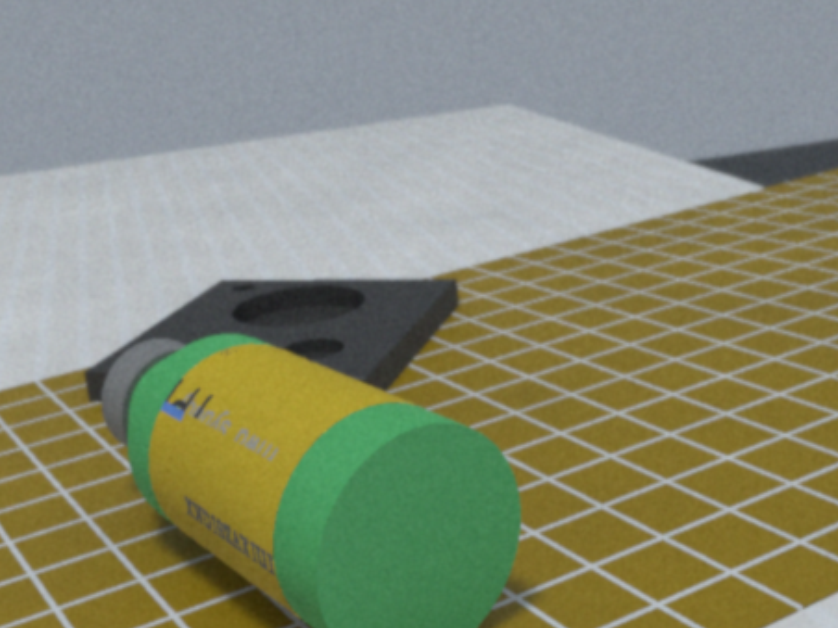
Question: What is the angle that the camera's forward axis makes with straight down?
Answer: approx. 73°

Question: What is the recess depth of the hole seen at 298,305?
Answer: approx. 0.8 centimeters

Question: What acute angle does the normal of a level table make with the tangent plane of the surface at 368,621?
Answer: approx. 0°

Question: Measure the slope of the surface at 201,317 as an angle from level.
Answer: approx. 0°

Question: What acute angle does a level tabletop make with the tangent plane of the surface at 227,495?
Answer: approx. 73°

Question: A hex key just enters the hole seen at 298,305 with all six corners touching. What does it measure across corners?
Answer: approx. 4.7 centimeters

